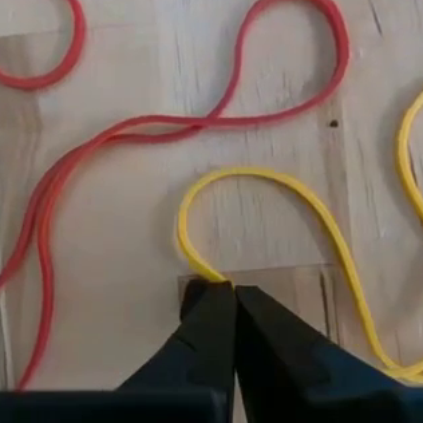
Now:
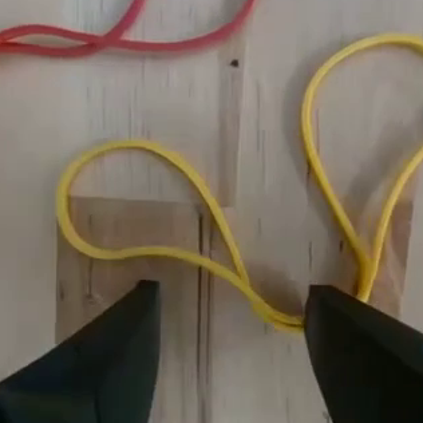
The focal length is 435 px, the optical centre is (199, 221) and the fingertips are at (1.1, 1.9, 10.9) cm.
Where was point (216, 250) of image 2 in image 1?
[342, 315]
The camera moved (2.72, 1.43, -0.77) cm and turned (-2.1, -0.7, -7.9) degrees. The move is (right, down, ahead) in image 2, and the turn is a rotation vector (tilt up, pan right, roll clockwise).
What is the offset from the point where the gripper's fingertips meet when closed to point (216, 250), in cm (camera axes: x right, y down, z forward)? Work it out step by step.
Same point in image 1: (342, 315)
Lens distortion: small
Without the rotation = (342, 315) rotated by (2.1, 0.7, 7.9) degrees = (334, 318)
Parallax in x = 334 - 216 = 118 px
Pixels from centre = 334 - 199 = 135 px
Depth = (focal length * move right - pixels from centre * move ahead) / parallax = (435 * 2.72 - 135 * (-0.77)) / 118 = (1183.2 - (-103.95)) / 118 = 1287.15 / 118 = 10.9 cm
Right of the camera = (x - centre x) * depth / focal length = (216 - 199) * 10.9 / 435 = 0.4 cm
Down from the camera = (y - centre y) * depth / focal length = (250 - 221) * 10.9 / 435 = 0.7 cm
From the fingertips = (right, down, depth) - fingertips = (0.4, 0.7, 10.9) - (1.1, 1.9, 10.9) = (-0.7, -1.2, 0.0) cm
If I closed now, would that point be between the fingertips? maybe
